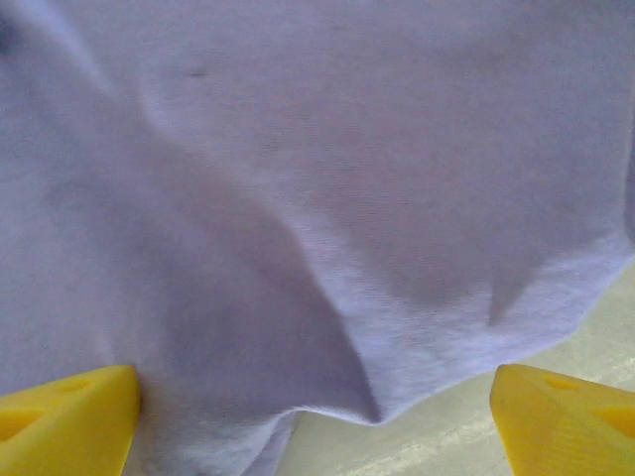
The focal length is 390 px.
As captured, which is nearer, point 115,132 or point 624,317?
point 115,132

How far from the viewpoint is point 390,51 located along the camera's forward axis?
0.115 metres

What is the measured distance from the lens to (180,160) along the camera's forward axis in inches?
4.13

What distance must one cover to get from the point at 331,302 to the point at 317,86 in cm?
6.2

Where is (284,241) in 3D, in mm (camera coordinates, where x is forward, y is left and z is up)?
(104, 7, -1)

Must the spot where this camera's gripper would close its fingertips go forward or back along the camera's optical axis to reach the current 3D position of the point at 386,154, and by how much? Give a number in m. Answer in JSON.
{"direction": "forward", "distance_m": 0.020}

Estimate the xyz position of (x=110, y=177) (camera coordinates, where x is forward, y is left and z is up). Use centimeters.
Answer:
(10.5, 5.5, 1.7)

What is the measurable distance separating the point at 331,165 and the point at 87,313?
76 millimetres

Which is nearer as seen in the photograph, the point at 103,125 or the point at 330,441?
the point at 103,125

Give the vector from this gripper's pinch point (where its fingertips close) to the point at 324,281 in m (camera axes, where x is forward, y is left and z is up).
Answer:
(0.011, -0.003, 0.024)

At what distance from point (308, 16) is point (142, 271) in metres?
0.086

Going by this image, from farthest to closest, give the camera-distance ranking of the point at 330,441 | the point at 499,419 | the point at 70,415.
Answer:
the point at 330,441 → the point at 499,419 → the point at 70,415

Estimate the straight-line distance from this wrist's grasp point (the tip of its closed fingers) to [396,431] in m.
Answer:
0.057

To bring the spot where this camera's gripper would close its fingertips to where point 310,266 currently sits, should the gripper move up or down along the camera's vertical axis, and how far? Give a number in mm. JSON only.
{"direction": "up", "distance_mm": 28}

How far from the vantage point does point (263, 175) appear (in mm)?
106

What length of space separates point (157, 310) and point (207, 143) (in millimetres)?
46

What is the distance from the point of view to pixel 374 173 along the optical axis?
11.2 centimetres

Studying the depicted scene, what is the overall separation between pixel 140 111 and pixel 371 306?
3.25 inches

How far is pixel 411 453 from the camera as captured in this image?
0.432ft

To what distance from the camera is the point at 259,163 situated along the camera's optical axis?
0.348 ft

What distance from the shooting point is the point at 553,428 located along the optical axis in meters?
0.072

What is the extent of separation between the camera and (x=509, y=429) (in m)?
0.087

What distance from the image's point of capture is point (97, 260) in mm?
102

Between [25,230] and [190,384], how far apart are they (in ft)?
0.199

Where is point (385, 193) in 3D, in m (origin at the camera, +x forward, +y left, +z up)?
(0.111, -0.021, 0.013)

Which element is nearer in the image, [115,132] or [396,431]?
[115,132]

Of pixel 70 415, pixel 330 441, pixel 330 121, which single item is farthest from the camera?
pixel 330 441
